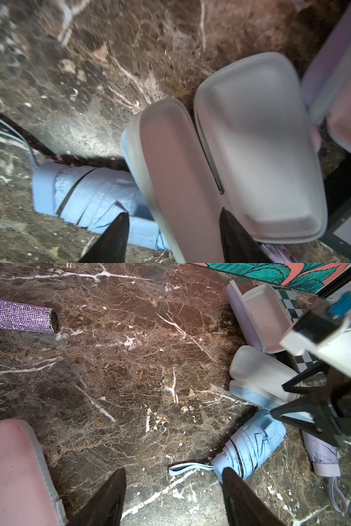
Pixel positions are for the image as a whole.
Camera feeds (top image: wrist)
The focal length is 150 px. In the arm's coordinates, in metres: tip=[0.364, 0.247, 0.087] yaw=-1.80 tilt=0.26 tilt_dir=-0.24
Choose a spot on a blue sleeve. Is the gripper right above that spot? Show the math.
Blue sleeve: at (99, 197)
Spot straight below the gripper: (172, 167)
Error right in the picture ≈ -0.069 m
Error up in the picture ≈ -0.015 m
Picture right, in the arm's axes = (cos(yaw), sin(yaw)) = (cos(-1.80), sin(-1.80)) = (-0.227, -0.974)
Picture up, in the arm's axes = (-sin(yaw), cos(yaw)) = (0.974, -0.227)
Move = error right · picture right + error up · picture up = -0.069 · (-0.227, -0.974) + (-0.015) · (0.974, -0.227) = (0.001, 0.071) m
Target = tip + move = (0.364, 0.247) + (0.001, 0.071) = (0.365, 0.318) m
Distance to move = √(0.001² + 0.071²) = 0.071 m
Lined up (within 0.02 m)? 0.071 ≥ 0.02, so no
